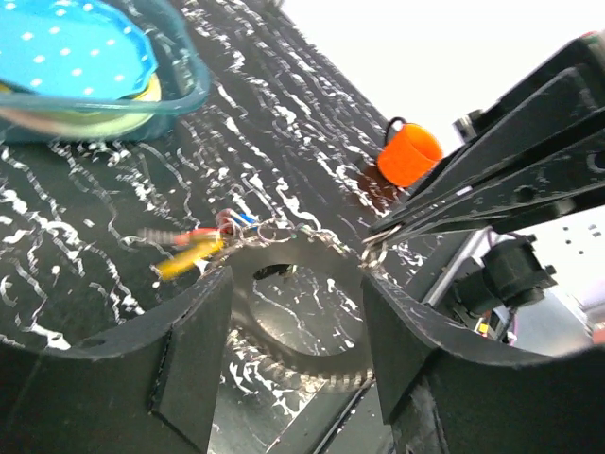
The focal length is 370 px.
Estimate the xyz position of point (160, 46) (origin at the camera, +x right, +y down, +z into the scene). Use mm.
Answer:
(-228, -291, 579)

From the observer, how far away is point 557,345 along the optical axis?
2.168ft

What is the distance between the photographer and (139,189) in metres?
0.43

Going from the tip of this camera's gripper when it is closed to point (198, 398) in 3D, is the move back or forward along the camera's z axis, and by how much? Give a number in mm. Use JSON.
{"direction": "back", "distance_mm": 49}

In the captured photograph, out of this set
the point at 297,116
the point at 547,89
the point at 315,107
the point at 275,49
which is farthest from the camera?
the point at 275,49

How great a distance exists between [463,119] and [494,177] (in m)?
0.07

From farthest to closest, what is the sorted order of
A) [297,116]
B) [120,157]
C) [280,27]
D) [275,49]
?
1. [280,27]
2. [275,49]
3. [297,116]
4. [120,157]

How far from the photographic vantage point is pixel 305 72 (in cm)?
75.8

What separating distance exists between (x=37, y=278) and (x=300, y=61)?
63.8cm

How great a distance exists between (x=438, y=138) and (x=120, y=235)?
672 millimetres

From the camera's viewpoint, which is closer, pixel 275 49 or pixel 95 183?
pixel 95 183

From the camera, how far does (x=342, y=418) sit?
1.307 ft

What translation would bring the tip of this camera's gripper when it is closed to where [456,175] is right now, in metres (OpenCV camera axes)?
(0.079, -0.047, 0.037)

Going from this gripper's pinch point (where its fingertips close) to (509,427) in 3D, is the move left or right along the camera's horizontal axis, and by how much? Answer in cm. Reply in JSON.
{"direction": "right", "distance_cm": 3.2}

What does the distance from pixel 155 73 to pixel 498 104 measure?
1.639 ft

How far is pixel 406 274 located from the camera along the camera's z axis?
0.57m

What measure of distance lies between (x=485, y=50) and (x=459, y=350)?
77.9 cm

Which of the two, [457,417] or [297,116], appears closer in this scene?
[457,417]

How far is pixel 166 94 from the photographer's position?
529 millimetres

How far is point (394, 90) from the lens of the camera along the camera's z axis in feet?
2.67

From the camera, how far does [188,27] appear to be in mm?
648

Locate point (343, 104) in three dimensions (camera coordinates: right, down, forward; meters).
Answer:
(0.082, -0.261, 0.763)

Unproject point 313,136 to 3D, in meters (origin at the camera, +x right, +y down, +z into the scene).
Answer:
(0.017, -0.165, 0.649)

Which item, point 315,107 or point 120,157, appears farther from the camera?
point 315,107

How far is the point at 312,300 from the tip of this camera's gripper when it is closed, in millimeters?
320

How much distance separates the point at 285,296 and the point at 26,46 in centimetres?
40.7

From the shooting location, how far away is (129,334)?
0.262 feet
